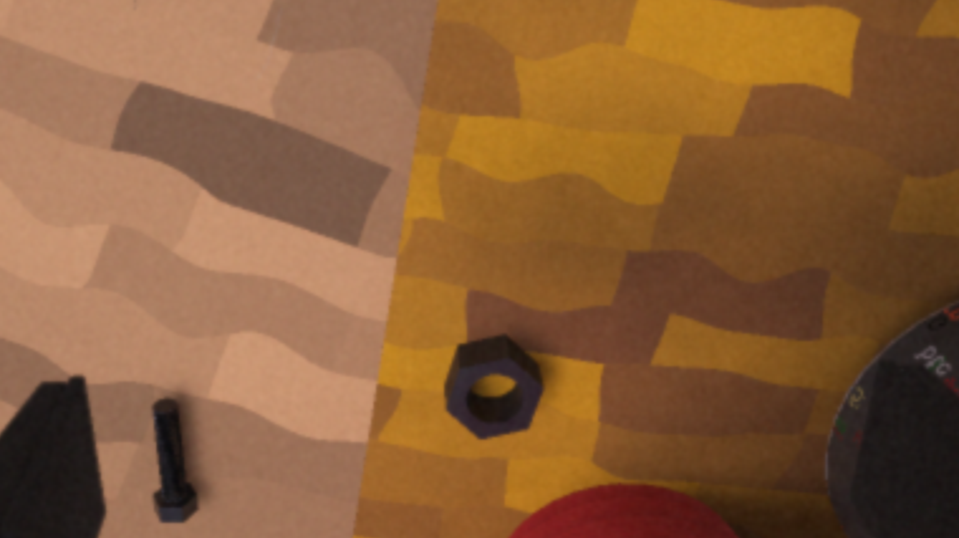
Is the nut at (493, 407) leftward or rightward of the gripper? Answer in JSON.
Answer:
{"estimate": "right"}
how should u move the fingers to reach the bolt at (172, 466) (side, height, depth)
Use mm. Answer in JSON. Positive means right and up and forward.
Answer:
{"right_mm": -58, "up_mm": -92, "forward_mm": 105}
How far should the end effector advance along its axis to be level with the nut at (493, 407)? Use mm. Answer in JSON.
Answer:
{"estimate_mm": 105}
